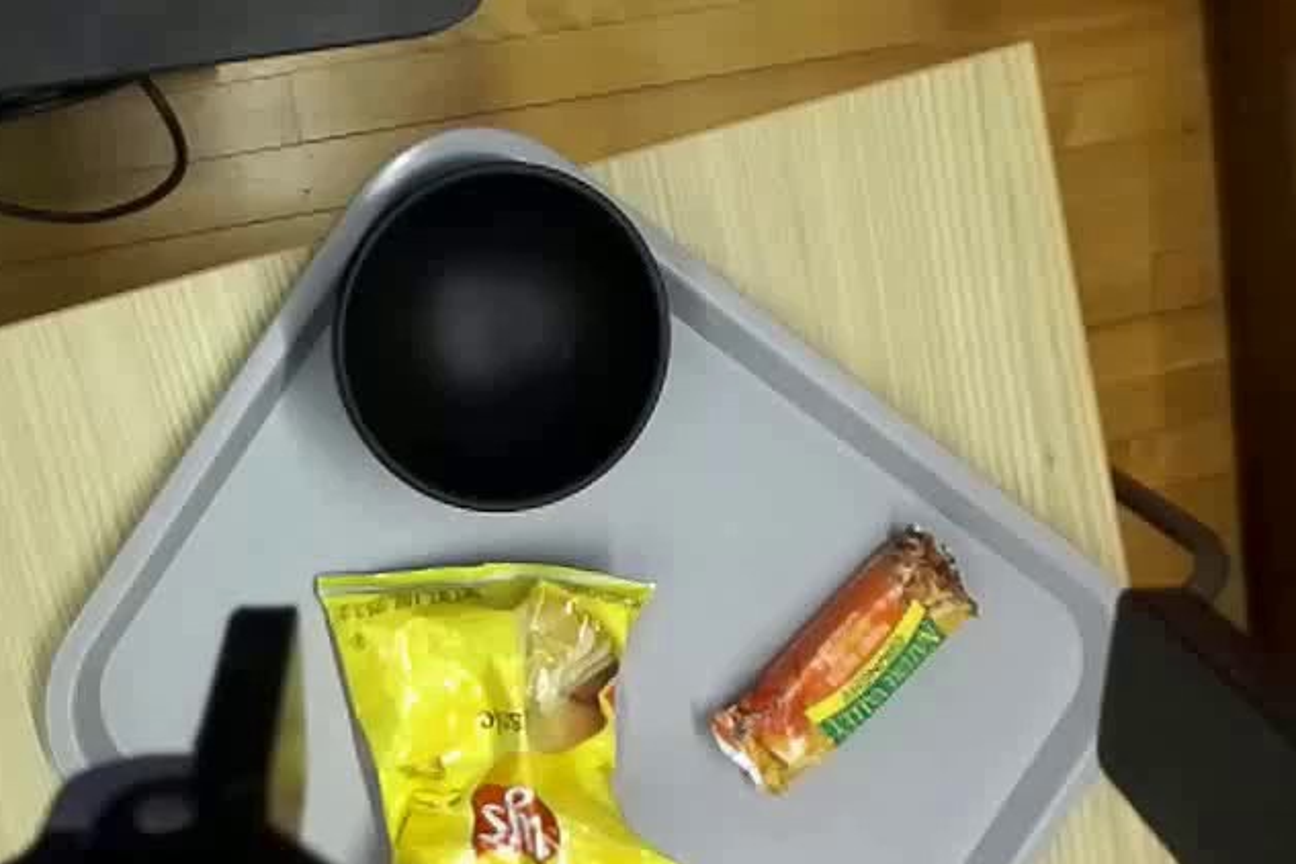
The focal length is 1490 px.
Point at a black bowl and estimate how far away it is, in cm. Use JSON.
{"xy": [498, 334], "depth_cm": 57.5}
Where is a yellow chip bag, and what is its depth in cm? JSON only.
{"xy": [480, 645], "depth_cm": 56.7}
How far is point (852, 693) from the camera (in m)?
0.618
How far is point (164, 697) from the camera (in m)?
0.578
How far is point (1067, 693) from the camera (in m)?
0.671
